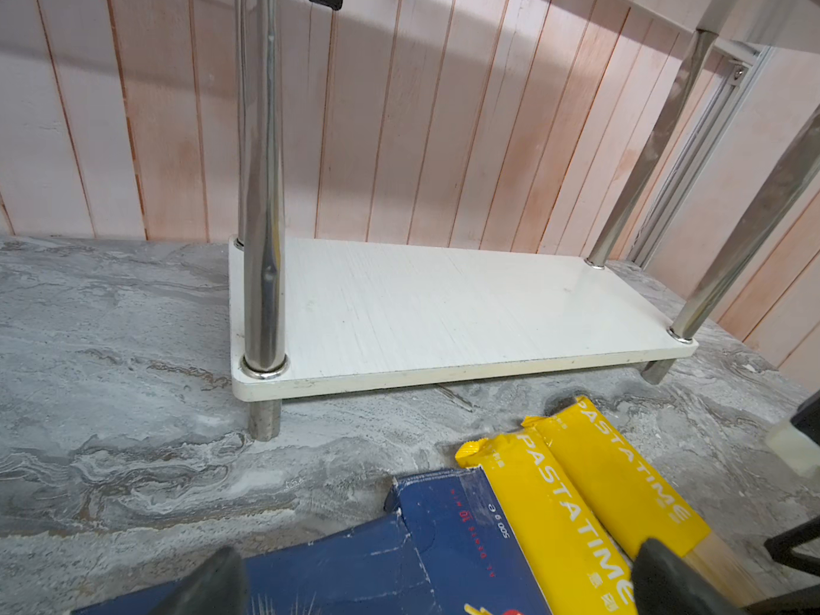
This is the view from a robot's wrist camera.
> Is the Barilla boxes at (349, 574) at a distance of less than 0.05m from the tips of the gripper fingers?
No.
